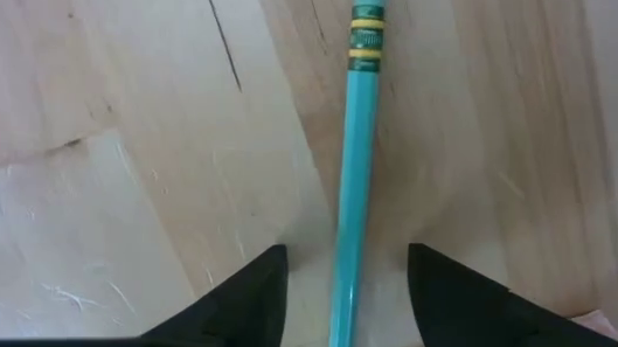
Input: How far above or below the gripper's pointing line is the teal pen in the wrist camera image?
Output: 6.2 cm up.
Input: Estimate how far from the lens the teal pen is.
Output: Around 7.8 cm.
